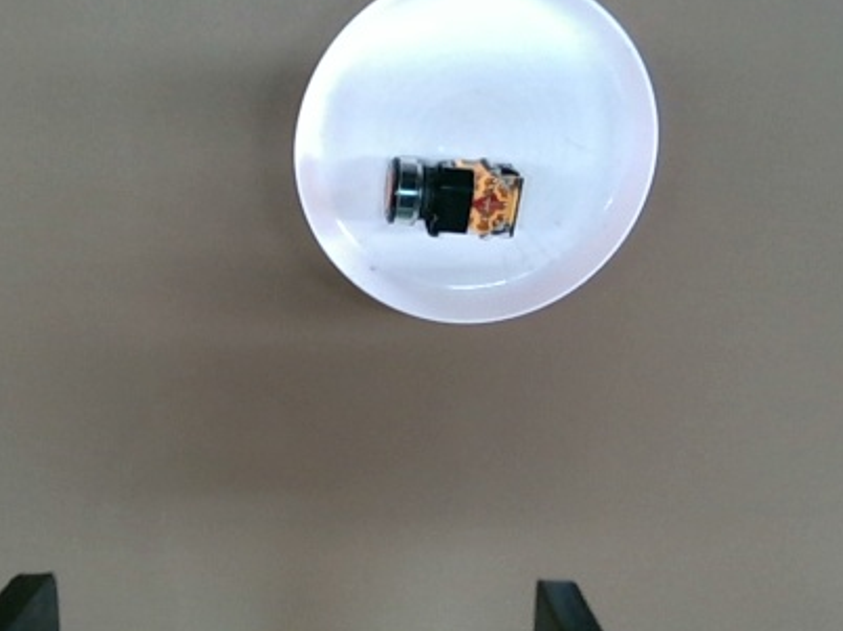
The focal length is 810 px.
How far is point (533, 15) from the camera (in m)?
0.397
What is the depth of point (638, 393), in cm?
48.9
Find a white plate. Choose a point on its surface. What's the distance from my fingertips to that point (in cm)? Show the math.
Where the fingertips would meet: at (304, 600), depth ≈ 16.4 cm
White plate: at (477, 143), depth ≈ 42.7 cm
Ahead = object depth - fingertip depth = 42.7 - 16.4 = 26.3 cm
Right of the fingertips ≈ 7.4 cm
Down from the fingertips ≈ -14.5 cm
Total distance = sqrt(ahead^2 + right^2 + down^2) = sqrt(26.3^2 + 7.4^2 + (-14.5)^2) = 30.9 cm
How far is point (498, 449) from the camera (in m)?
0.504
